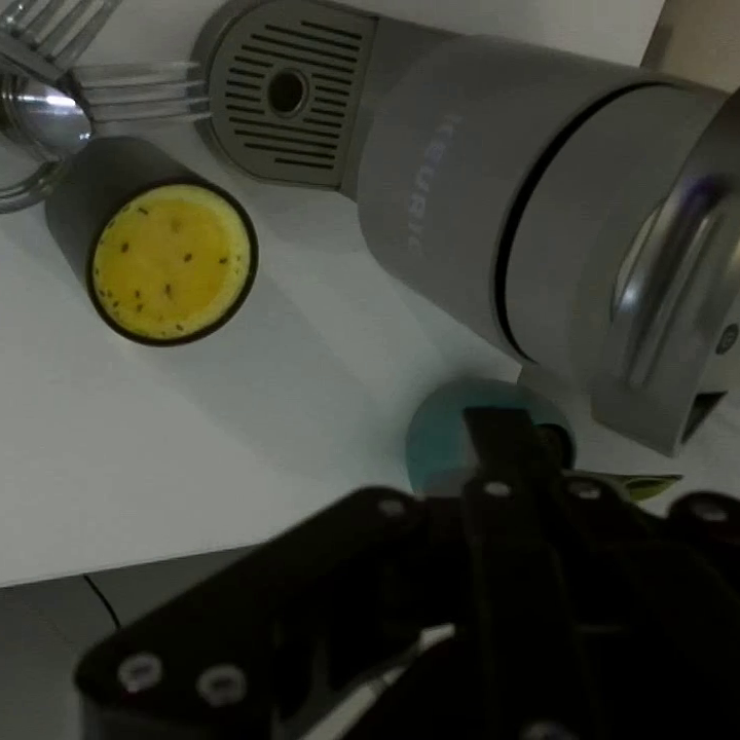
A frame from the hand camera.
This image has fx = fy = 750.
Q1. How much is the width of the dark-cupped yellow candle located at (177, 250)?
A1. 0.087 m

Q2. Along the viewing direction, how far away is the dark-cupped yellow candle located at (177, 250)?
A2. 0.388 m

